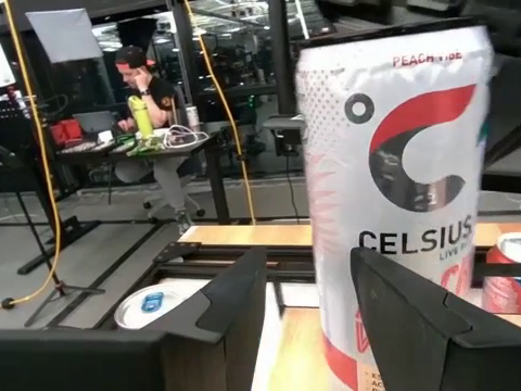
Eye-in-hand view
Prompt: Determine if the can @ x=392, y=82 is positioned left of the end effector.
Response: No.

